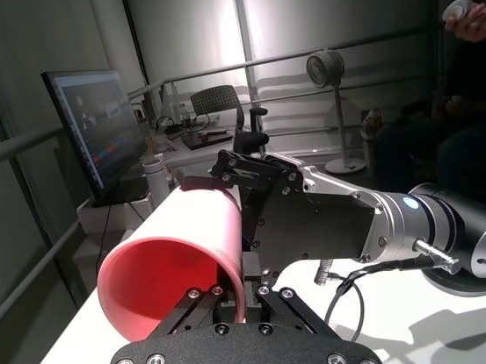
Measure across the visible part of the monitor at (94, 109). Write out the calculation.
Physical size ≈ 35.2 cm
Edge pixels: (78, 72), (123, 173)
Apparent size = √((123 - 78)² + (173 - 72)²) = 111 px
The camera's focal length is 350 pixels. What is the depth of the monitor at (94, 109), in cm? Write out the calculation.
Depth = focal length × physical size / apparent size = 350 × 35.2 / 111 = 111.0 cm
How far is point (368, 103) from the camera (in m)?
2.97
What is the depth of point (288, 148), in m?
3.22
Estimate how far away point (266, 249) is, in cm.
24.4
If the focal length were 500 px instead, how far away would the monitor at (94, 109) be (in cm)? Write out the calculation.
Depth = focal length × physical size / apparent size = 500 × 35.2 / 111 = 158.6 cm
